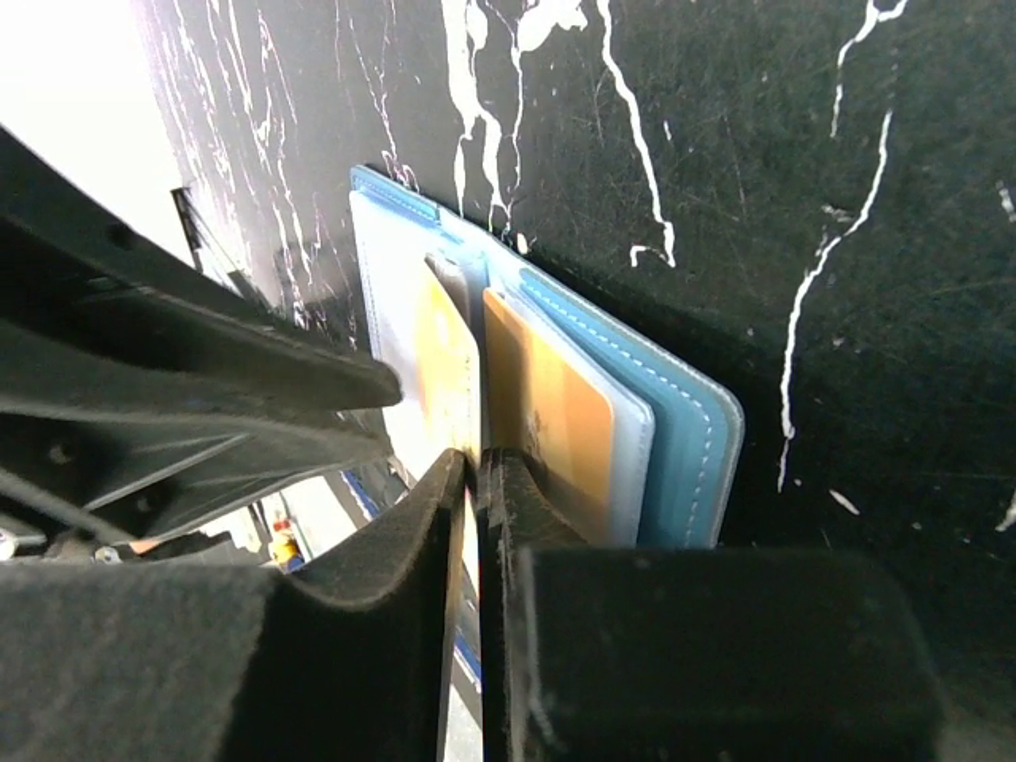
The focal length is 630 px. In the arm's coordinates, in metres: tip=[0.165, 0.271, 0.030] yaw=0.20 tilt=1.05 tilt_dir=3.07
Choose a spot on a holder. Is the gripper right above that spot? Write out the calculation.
Holder: at (699, 431)
Spot straight below the gripper: (475, 457)
Error right in the picture ≈ 0.052 m
Error up in the picture ≈ 0.044 m
Picture right, in the arm's axes = (cos(yaw), sin(yaw)) = (cos(0.20), sin(0.20)) = (0.980, 0.199)
Picture up, in the arm's axes = (-sin(yaw), cos(yaw)) = (-0.199, 0.980)
Move = error right × picture right + error up × picture up = 0.052 × (0.980, 0.199) + 0.044 × (-0.199, 0.980) = (0.042, 0.053) m
Target = tip + move = (0.165, 0.271) + (0.042, 0.053) = (0.207, 0.324) m
Distance to move = √(0.042² + 0.053²) = 0.068 m
Lined up (within 0.02 m)? 0.068 ≥ 0.02, so no
